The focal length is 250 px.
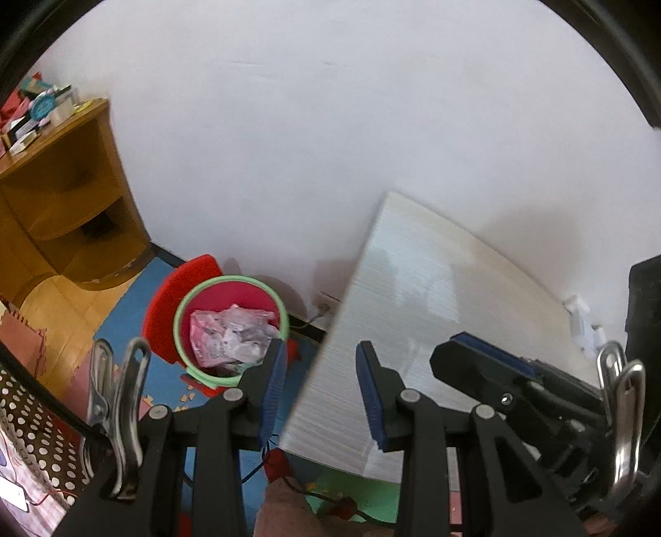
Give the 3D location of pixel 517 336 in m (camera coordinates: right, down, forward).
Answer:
(0.295, 0.083, 0.291)

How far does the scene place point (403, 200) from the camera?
381mm

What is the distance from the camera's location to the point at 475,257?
13.89 inches

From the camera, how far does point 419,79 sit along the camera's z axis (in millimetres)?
231

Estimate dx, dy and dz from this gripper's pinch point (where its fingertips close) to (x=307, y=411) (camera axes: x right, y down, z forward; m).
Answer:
(-0.012, 0.078, 0.069)

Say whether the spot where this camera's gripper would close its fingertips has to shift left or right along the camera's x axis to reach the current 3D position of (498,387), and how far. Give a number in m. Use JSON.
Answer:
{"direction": "right", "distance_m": 0.066}

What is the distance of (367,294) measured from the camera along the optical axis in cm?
27.4

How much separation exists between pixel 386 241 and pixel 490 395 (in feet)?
0.879

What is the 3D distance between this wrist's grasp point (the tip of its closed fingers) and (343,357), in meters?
0.110

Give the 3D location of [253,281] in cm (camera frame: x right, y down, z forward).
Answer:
(-14.6, 0.0, 53.7)

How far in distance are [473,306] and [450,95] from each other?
0.940 ft

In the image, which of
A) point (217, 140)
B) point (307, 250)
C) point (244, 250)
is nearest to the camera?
point (217, 140)

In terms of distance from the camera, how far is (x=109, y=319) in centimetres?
81.3

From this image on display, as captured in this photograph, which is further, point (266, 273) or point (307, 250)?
point (266, 273)

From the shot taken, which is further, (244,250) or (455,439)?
(244,250)

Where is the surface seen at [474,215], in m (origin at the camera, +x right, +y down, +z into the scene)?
(0.251, -0.109, 0.352)

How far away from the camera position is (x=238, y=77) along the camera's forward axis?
0.302 metres

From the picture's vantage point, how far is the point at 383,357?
9.41 inches

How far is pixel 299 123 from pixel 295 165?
0.273ft

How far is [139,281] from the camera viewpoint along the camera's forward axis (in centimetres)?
93.0

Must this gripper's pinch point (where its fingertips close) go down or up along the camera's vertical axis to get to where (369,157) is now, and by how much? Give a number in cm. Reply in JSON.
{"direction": "up", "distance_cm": 22.8}

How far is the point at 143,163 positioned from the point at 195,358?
22.48 inches

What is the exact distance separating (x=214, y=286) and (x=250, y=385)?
498 millimetres

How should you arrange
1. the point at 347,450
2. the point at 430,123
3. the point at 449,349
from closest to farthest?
the point at 449,349
the point at 347,450
the point at 430,123

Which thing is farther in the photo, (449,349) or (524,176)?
(524,176)

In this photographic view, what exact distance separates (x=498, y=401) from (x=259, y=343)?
52.6cm

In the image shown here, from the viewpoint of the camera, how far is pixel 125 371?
0.198 feet
